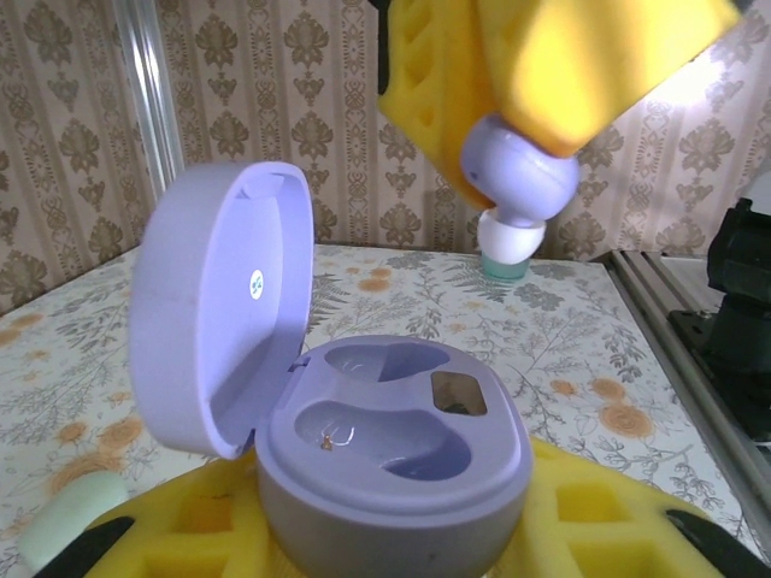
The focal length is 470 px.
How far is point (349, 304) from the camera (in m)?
0.555
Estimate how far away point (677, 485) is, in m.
0.312
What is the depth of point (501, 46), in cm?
7.1
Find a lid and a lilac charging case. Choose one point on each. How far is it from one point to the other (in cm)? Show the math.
Lid: pixel (253, 237), depth ≈ 8.1 cm
Lilac charging case: pixel (389, 440), depth ≈ 6.9 cm
Gap across the image ≈ 3.9 cm
Depth gap = 8.1 - 6.9 = 1.2 cm
Straight-line distance = √(gap across the image² + depth gap²) = √(3.9² + 1.2²) = 4.1 cm
